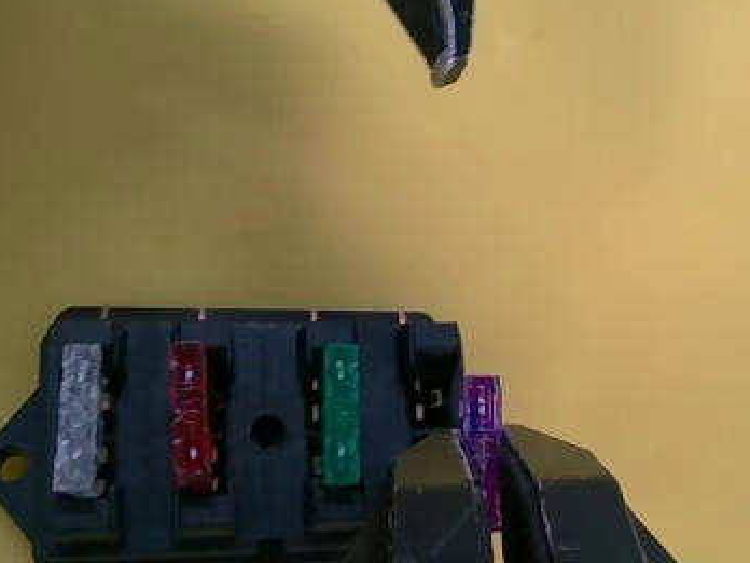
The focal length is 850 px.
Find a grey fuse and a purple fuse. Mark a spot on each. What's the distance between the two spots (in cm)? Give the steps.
Grey fuse: pixel (78, 421), depth ≈ 12.4 cm
Purple fuse: pixel (483, 441), depth ≈ 10.0 cm
Gap in the image plane ≈ 5.7 cm
Depth gap = 12.4 - 10.0 = 2.4 cm
Straight-line distance = √(gap in the image plane² + depth gap²) = √(5.7² + 2.4²) = 6.2 cm
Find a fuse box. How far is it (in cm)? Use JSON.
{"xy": [248, 454], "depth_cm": 13.3}
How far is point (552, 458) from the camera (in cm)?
8.8
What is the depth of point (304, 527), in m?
0.13
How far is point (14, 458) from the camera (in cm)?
13.4
